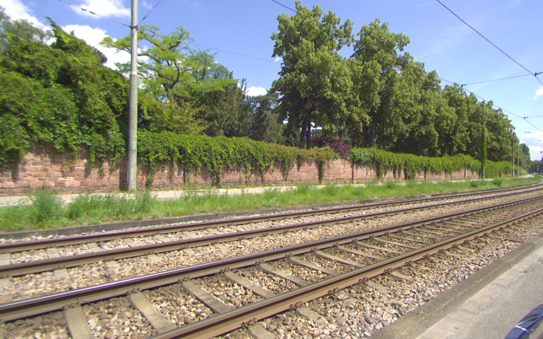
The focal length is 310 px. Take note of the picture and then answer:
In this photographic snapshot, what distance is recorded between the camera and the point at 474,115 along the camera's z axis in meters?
58.4

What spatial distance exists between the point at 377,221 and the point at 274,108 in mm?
19684

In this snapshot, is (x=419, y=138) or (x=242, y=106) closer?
(x=242, y=106)

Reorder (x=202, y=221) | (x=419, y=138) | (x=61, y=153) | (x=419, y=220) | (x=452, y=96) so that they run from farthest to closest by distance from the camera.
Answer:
(x=452, y=96)
(x=419, y=138)
(x=61, y=153)
(x=419, y=220)
(x=202, y=221)

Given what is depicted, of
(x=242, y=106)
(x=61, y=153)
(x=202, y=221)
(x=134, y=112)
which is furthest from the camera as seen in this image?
(x=242, y=106)

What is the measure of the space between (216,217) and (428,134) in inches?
1521

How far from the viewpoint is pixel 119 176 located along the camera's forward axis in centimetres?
1344

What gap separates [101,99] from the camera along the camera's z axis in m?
12.9

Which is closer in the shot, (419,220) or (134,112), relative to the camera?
(419,220)

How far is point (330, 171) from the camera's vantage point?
23.5 meters

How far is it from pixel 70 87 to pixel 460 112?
53103mm

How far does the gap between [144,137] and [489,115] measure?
6408cm

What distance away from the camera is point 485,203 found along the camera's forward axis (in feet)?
47.3

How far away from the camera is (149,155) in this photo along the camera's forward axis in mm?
13984

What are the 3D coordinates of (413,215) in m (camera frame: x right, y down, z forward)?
(4.74, 1.48, 10.44)

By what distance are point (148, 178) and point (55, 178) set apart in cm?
345

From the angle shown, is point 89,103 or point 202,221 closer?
point 202,221

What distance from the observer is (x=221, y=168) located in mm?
16829

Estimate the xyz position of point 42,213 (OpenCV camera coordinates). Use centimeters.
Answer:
(-493, 92, 676)

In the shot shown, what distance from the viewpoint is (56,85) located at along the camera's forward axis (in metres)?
12.2

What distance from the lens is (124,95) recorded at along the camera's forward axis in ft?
44.8

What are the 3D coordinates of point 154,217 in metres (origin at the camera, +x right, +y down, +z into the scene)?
(-2.94, 1.17, 7.92)

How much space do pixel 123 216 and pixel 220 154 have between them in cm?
911
